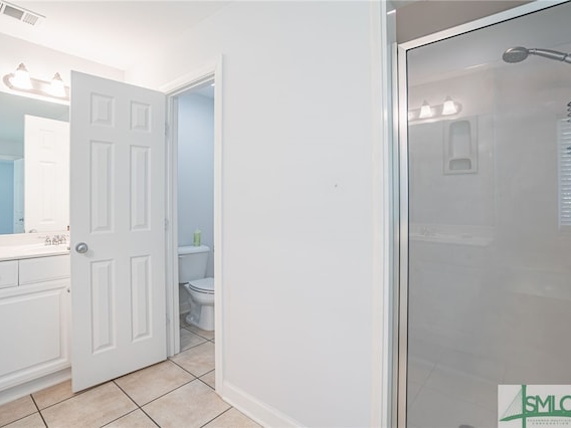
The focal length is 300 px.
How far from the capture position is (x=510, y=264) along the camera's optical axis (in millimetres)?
1142

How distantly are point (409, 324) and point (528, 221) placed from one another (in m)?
0.62

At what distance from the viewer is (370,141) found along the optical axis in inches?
51.9

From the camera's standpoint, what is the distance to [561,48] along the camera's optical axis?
1.05 metres

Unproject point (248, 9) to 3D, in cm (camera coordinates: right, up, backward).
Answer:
(-22, 120, -176)

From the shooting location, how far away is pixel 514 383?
1.15 metres

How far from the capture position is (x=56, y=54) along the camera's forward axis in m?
2.42

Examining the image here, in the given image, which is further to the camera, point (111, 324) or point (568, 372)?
point (111, 324)

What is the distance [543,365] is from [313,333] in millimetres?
890

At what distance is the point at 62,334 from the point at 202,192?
1918mm

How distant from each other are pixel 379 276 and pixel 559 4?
1.15 m

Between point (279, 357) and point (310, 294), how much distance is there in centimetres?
43

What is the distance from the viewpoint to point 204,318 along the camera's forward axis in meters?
3.00

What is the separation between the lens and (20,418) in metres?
1.70

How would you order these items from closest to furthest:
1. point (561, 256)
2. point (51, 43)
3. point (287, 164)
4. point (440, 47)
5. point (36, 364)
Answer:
1. point (561, 256)
2. point (440, 47)
3. point (287, 164)
4. point (36, 364)
5. point (51, 43)

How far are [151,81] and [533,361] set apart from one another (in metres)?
2.94

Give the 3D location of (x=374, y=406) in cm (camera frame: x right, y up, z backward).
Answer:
(38, -83, -131)

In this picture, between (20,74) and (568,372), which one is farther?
(20,74)

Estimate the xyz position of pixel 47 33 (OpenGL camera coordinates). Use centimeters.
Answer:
(-175, 133, -218)

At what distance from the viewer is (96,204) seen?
6.65 feet

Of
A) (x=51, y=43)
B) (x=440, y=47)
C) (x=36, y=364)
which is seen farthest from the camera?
(x=51, y=43)

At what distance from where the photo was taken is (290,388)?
63.2 inches
